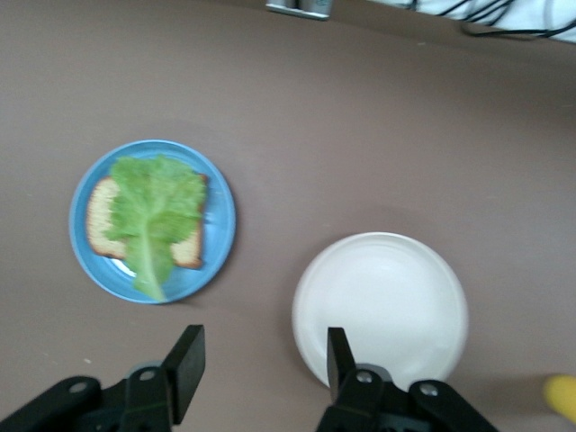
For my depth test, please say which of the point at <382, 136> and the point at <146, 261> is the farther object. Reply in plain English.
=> Of the point at <382, 136> and the point at <146, 261>, the one sitting further away is the point at <382, 136>.
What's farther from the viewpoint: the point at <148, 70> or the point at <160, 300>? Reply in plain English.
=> Of the two, the point at <148, 70> and the point at <160, 300>, the farther is the point at <148, 70>.
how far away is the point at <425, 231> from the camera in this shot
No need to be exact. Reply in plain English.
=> The camera is separated from the point at <425, 231> by 0.44m.
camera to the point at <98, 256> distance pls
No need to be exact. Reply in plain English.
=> The point at <98, 256> lies at roughly 0.42m from the camera.
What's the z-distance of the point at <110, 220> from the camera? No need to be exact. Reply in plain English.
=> From where the picture was taken, the point at <110, 220> is about 0.41m away.
